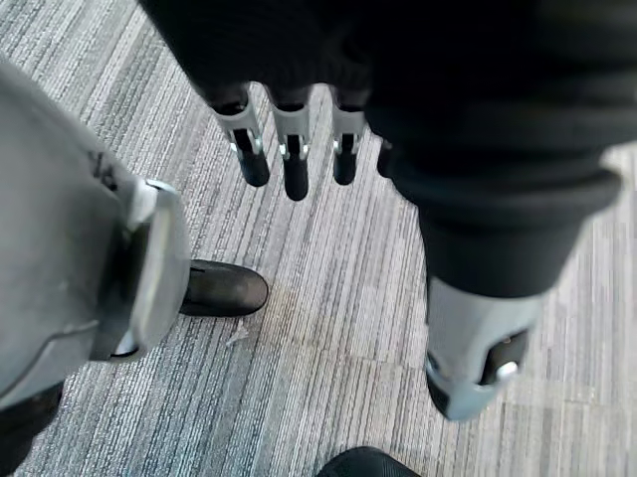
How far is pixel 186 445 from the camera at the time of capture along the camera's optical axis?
1.137ft

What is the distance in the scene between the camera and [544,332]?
1.971 ft

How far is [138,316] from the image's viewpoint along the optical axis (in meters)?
0.08

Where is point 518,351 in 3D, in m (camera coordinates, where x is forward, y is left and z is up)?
(0.068, -0.043, -0.024)

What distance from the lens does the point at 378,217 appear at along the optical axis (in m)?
0.49

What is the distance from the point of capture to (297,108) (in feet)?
0.42

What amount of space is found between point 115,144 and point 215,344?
0.888ft

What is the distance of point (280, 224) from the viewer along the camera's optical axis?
1.401 feet

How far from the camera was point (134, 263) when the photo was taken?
7.6 centimetres

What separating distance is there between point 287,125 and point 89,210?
0.09 metres

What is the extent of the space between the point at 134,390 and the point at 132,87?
0.37 meters

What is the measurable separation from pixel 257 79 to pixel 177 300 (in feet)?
0.23

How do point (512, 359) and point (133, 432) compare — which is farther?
point (133, 432)

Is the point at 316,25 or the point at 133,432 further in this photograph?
the point at 133,432

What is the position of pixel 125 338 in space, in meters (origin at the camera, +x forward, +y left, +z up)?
(0.077, 0.052, -0.023)

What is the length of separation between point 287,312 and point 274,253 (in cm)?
8.3

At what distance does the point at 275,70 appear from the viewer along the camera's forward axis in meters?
0.07

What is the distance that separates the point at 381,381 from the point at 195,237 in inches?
13.02

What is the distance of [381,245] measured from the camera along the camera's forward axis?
1.583 feet

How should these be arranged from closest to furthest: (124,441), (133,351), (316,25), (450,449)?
(316,25), (133,351), (124,441), (450,449)

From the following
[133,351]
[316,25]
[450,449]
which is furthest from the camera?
[450,449]

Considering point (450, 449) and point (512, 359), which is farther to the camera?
point (450, 449)

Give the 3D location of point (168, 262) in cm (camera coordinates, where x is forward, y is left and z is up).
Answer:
(8.2, 4.3, -0.4)
